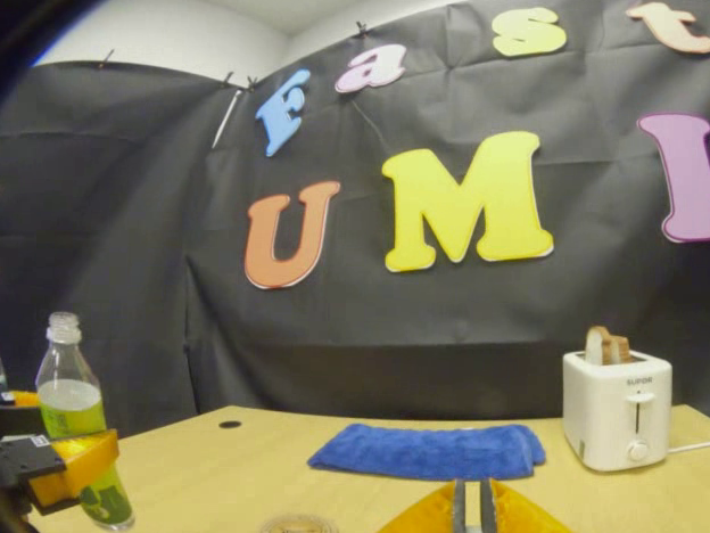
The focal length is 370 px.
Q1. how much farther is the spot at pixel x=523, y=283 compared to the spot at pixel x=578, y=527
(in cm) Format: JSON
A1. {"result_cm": 44.0}

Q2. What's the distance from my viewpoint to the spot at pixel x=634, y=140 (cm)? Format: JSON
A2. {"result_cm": 57.3}

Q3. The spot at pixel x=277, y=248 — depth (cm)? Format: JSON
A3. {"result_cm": 105.8}

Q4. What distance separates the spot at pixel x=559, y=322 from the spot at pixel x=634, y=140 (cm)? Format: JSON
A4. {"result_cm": 46.6}

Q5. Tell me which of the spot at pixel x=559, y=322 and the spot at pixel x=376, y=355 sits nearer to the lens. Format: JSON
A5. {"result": "spot at pixel x=559, y=322"}

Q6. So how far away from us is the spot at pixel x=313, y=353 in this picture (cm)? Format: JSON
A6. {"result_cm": 92.7}

